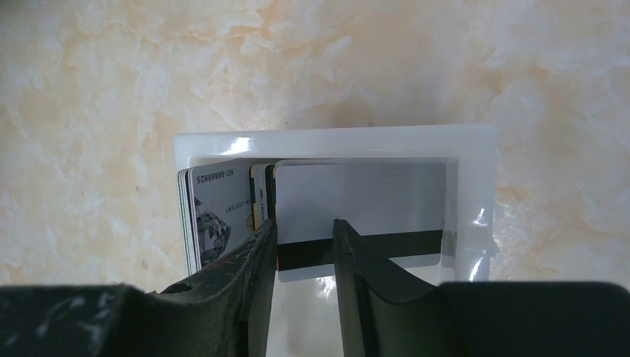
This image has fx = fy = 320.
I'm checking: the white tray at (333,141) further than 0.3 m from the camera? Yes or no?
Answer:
No
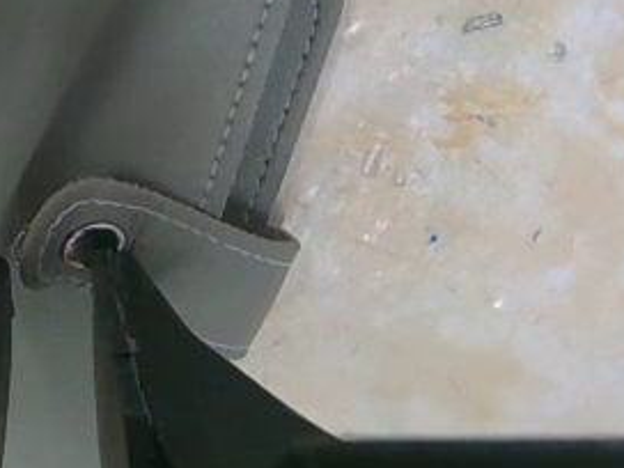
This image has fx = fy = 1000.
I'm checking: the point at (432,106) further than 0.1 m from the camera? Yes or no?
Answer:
Yes
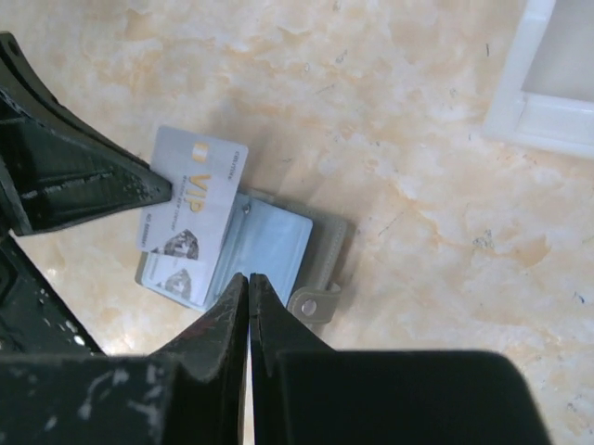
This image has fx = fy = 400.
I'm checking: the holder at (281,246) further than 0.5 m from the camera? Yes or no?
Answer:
No
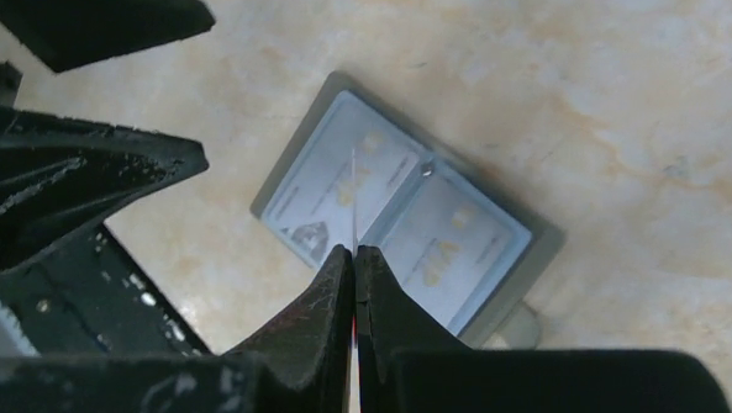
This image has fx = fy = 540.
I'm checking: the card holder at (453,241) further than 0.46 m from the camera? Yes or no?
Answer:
No
